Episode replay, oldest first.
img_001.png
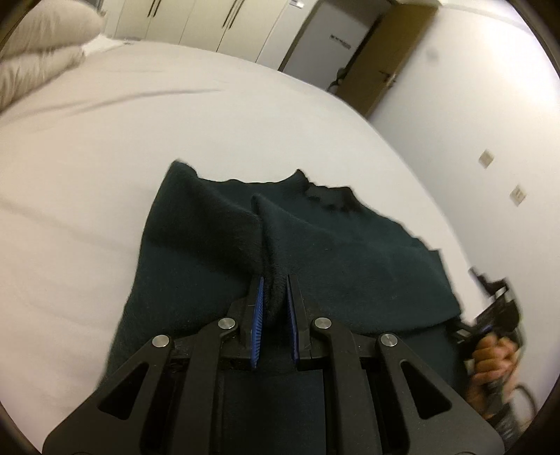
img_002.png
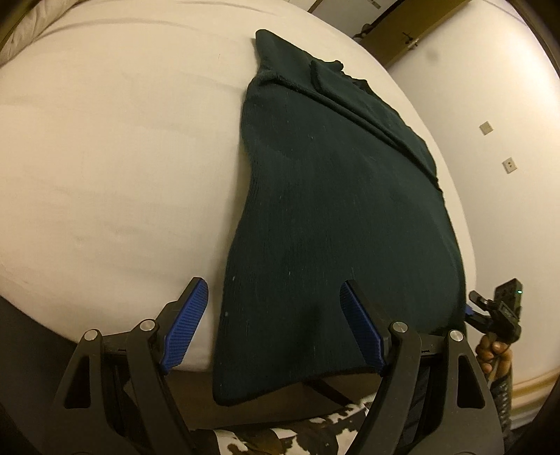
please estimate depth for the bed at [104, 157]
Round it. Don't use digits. eleven centimetres
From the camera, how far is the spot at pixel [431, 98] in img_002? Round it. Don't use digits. one hundred thirty-five centimetres
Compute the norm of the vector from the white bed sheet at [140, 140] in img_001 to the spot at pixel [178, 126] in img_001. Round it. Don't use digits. seven centimetres
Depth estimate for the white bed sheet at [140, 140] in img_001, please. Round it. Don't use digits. twenty-four centimetres
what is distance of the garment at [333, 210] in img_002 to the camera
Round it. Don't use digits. eighteen centimetres
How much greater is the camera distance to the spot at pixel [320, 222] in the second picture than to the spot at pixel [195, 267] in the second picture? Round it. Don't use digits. five centimetres
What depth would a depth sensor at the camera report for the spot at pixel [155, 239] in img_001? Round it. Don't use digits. fifteen centimetres
